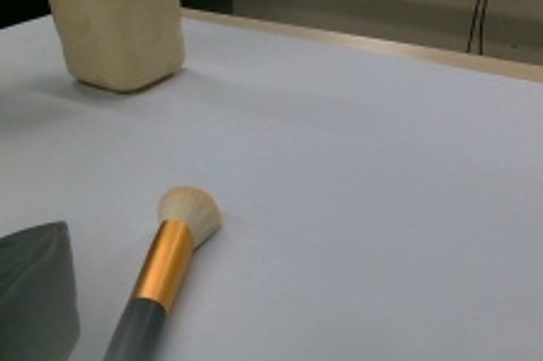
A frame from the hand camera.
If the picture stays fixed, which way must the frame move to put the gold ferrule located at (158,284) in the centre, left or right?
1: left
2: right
1: left

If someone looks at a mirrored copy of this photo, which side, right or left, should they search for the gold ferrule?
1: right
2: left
1: right

